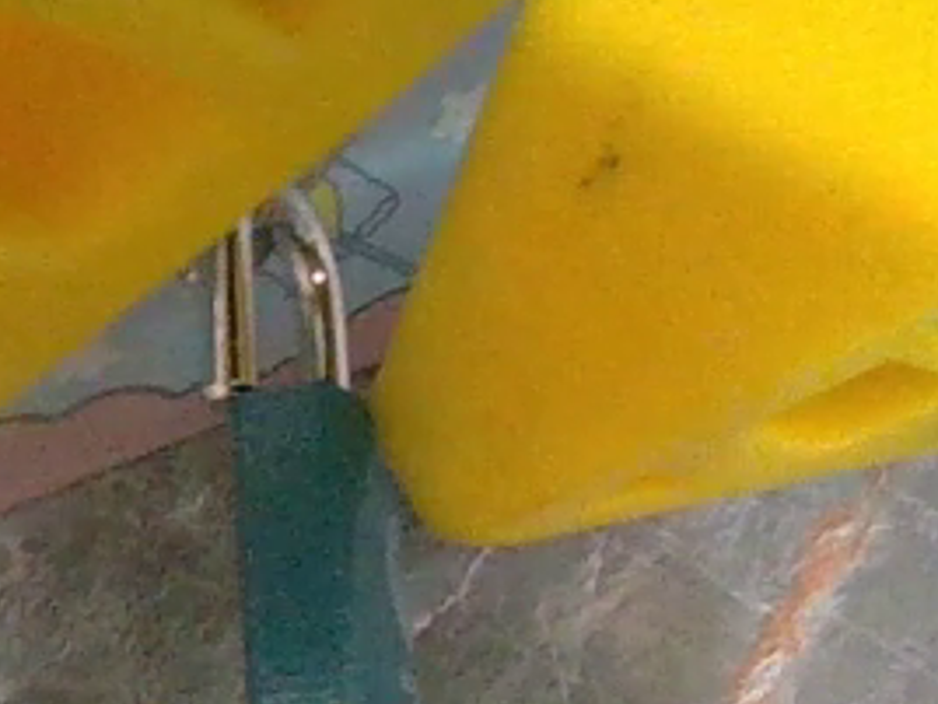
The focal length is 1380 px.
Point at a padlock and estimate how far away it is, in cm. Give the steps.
Position in the image: (323, 625)
Edges: (239, 496), (392, 483)
Size in pixels = sqrt((392 - 239)^2 + (496 - 483)^2) = 154 px
Physical size: about 1.1 cm
Distance from the camera = focal length * physical size / size in pixels = 1380 * 1.1 / 154 = 9.9 cm
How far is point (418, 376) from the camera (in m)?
0.09
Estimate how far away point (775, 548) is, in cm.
14.5
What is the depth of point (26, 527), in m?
0.14
